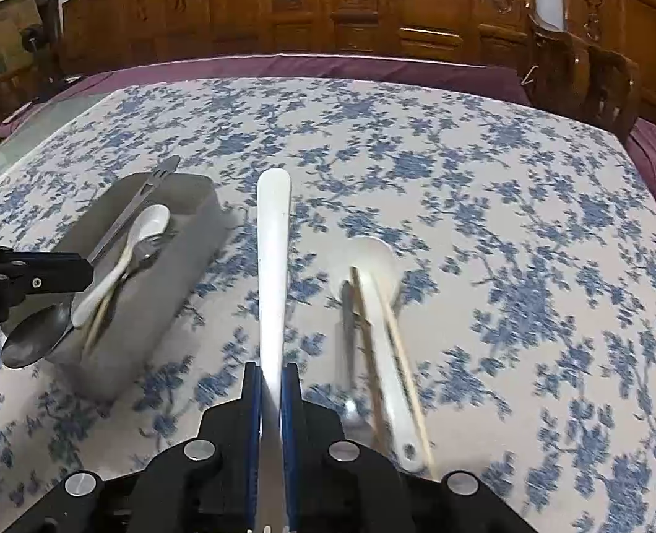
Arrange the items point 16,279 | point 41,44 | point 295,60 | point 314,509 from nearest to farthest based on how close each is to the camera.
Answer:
point 314,509
point 16,279
point 295,60
point 41,44

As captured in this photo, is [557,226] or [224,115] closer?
[557,226]

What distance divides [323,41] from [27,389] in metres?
1.293

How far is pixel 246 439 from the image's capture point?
0.081m

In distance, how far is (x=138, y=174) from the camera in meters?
0.342

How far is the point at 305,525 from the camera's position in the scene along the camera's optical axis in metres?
0.065

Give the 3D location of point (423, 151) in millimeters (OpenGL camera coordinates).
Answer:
(120, 140, -443)

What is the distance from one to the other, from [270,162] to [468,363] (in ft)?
1.032

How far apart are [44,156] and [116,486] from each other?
72.4 cm

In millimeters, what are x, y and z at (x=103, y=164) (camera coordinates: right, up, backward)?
(-323, 155, -475)

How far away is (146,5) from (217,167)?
141.6 centimetres

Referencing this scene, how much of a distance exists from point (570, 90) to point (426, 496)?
76.5cm

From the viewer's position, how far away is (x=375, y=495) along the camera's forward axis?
0.213ft

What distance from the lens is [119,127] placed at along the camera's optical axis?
57.8cm

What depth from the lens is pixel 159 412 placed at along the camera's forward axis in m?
0.226

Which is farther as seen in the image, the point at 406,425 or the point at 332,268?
the point at 332,268

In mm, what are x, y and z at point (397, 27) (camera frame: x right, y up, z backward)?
(253, 774, -1058)

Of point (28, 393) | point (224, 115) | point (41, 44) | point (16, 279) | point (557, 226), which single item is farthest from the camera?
point (41, 44)

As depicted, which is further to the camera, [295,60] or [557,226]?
[295,60]

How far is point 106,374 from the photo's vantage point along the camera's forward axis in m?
0.215

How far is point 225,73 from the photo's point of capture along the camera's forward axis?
3.512 feet

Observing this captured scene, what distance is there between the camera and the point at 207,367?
0.252 m

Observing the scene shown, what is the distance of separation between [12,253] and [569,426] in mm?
352
